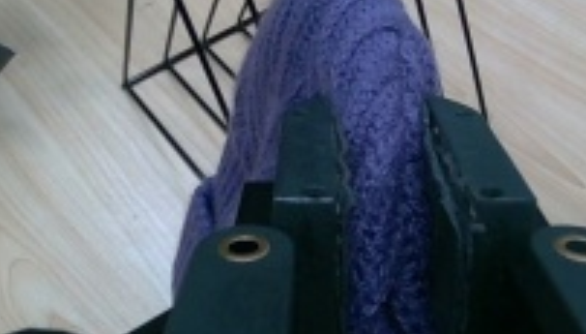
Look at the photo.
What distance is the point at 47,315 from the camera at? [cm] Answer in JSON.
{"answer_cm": 34.4}
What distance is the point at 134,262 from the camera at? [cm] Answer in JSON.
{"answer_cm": 36.0}
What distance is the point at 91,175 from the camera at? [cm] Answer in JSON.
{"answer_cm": 39.5}
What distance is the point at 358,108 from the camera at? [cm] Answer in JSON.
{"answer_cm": 10.3}
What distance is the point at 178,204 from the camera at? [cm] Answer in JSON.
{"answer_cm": 38.0}
